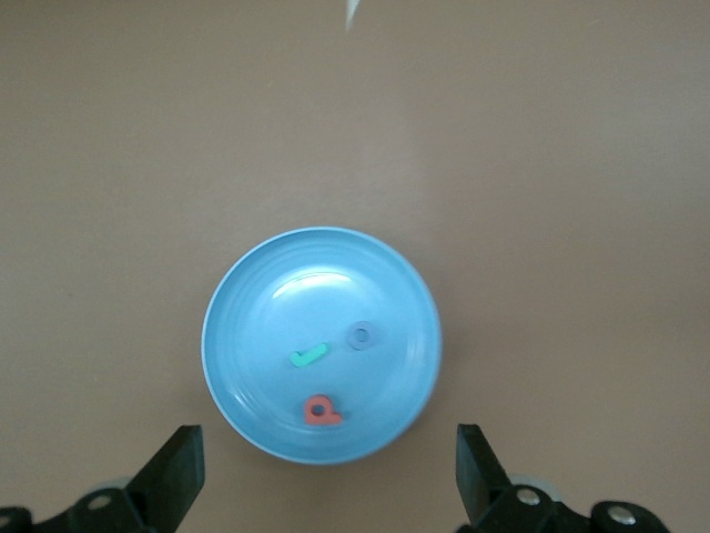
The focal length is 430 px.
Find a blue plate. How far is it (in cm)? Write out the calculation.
Pixel: (239, 289)
Edge pixels: (201, 345), (442, 345)
Size in the image = 442 - 201 = 241 px
Real size: about 20.0 cm
Depth = focal length * real size / size in the image = 430 * 20.0 / 241 = 35.7 cm
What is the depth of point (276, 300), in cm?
37.1
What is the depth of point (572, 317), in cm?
39.8
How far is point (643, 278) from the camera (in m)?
0.405
